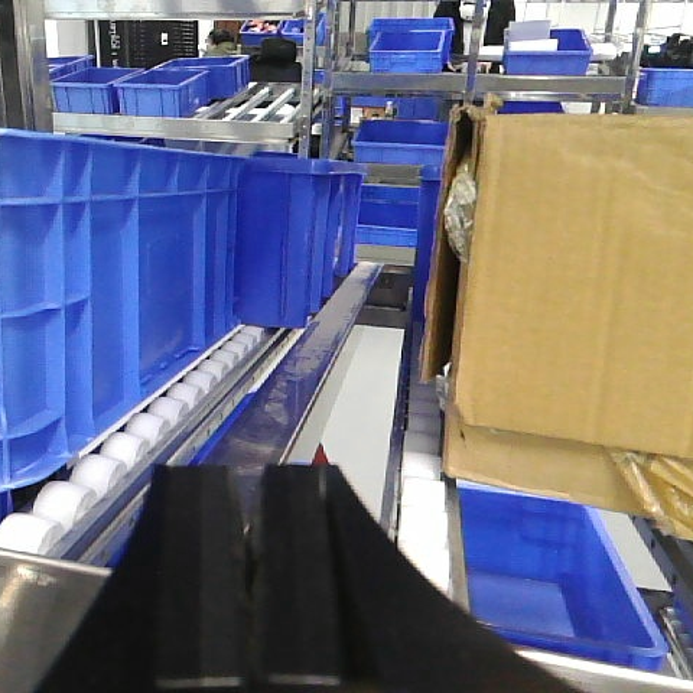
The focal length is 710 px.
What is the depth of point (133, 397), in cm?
50.1
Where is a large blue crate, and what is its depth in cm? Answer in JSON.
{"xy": [552, 585], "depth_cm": 127.2}
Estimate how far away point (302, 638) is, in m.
0.07
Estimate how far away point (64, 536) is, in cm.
37.9
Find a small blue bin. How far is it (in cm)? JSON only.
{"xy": [536, 64], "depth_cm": 283.4}
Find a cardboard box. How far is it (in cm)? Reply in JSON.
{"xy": [571, 332], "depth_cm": 39.2}
